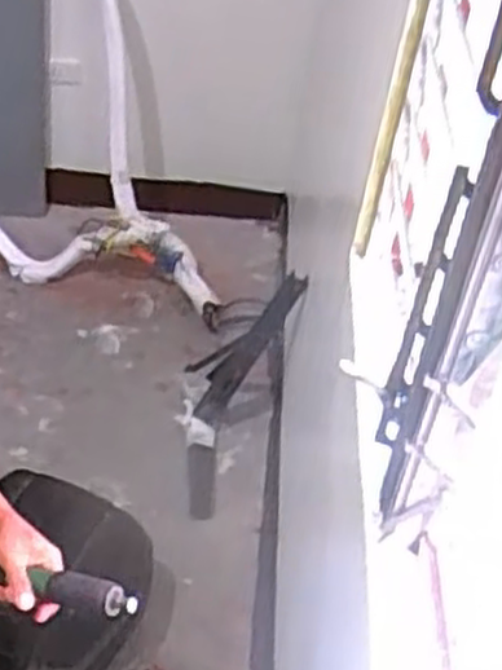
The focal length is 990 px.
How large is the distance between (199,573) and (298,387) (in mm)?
486

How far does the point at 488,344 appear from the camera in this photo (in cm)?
92.9

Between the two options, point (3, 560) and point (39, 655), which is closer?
point (3, 560)

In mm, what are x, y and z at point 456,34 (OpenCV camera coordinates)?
(262, -387, 1289)

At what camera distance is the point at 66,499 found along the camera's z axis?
6.408ft

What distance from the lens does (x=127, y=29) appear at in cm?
266.6

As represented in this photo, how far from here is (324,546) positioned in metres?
2.205

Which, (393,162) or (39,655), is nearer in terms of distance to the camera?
(393,162)

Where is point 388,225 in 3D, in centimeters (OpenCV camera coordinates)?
(20.2, -16.2, 148.5)

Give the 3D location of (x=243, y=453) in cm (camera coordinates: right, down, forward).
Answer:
(-2.0, 29.2, 246.0)

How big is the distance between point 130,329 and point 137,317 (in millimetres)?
71

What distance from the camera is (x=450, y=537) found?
1126 mm

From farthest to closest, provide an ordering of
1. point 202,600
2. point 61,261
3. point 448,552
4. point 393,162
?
point 61,261 > point 202,600 > point 393,162 > point 448,552

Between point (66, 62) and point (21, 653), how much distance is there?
1.672m

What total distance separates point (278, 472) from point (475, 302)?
1.521 meters

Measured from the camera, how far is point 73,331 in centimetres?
273.8

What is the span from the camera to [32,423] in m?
2.430

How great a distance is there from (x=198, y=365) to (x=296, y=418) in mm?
334

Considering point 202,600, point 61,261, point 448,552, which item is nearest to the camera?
point 448,552

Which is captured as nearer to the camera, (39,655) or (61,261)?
(39,655)

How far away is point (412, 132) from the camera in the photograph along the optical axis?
1.386 meters

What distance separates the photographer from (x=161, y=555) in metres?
2.232

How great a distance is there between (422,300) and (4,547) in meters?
0.519
